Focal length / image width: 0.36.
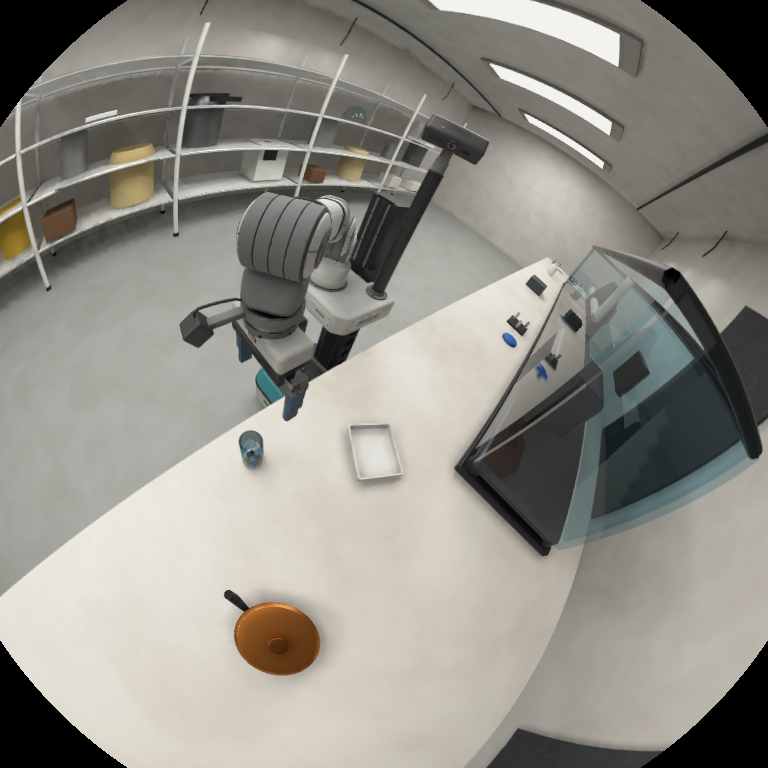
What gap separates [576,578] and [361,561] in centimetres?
153.2

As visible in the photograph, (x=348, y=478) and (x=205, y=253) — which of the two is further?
(x=205, y=253)

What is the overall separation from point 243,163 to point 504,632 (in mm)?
4636

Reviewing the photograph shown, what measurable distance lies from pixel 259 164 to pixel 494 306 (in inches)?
124.06

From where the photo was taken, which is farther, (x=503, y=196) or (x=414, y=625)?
(x=503, y=196)

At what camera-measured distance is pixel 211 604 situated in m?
0.385

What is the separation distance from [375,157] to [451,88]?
108.26 inches

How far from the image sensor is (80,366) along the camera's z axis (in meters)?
1.110

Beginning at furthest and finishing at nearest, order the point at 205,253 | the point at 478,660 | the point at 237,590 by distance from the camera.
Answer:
the point at 205,253 → the point at 478,660 → the point at 237,590

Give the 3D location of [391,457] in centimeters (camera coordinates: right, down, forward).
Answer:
(2.1, 21.0, 77.7)

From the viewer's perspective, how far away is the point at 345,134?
347.3 centimetres

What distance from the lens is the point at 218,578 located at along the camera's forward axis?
429 millimetres

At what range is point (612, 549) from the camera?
1043mm

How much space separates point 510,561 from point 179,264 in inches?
124.38

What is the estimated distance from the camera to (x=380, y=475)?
732 millimetres

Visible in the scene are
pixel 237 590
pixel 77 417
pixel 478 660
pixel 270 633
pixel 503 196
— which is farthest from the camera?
pixel 503 196

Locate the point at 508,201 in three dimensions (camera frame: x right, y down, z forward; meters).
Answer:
(3.062, -4.489, 5.346)

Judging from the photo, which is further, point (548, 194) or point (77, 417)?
point (548, 194)

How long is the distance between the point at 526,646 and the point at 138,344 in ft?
8.635

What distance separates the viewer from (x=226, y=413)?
1.476m

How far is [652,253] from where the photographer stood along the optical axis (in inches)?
141.14

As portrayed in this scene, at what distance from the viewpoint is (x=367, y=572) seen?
0.567 m

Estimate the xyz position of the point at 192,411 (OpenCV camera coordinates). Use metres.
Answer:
(-1.143, 0.164, 1.385)
